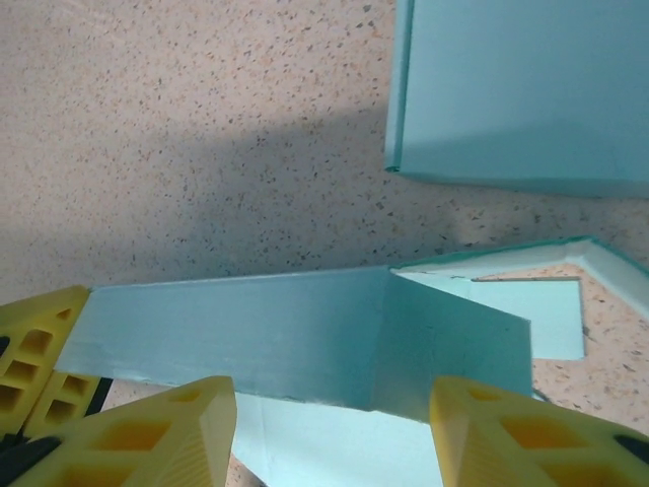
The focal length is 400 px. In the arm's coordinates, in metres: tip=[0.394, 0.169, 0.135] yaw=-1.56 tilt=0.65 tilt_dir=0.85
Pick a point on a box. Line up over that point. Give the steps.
Box: pixel (304, 335)
Spot straight below the gripper: (333, 393)
Error right in the picture ≈ -0.013 m
Error up in the picture ≈ 0.011 m
Picture right, in the arm's axes = (cos(yaw), sin(yaw)) = (cos(-1.56), sin(-1.56)) = (0.011, -1.000)
Picture up, in the arm's axes = (-sin(yaw), cos(yaw)) = (1.000, 0.011)
Move = error right × picture right + error up × picture up = -0.013 × (0.011, -1.000) + 0.011 × (1.000, 0.011) = (0.011, 0.013) m
New position = tip + move = (0.394, 0.169) + (0.011, 0.013) = (0.405, 0.182) m
Length of the move = √(0.011² + 0.013²) = 0.017 m
Lined up already (within 0.02 m)? 0.017 < 0.02, so yes
